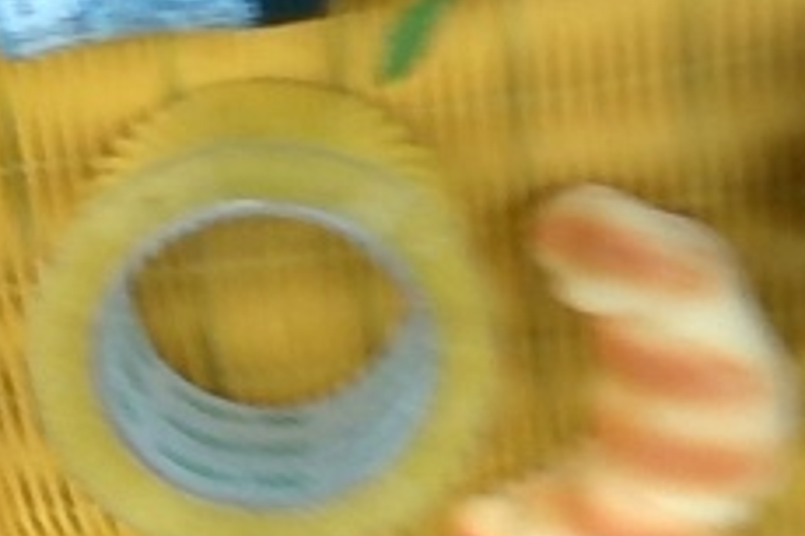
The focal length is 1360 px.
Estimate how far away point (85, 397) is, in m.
0.323
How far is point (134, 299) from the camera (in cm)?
37.1
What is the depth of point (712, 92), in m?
0.349
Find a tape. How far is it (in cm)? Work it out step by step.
Pixel: (236, 485)
Edge pixels: (32, 359), (485, 284)
Apparent size = √((485 - 32)² + (359 - 284)²) = 459 px
Real size ≈ 10.8 cm
Distance from the camera = focal length × real size / apparent size = 1360 × 10.8 / 459 = 32.0 cm
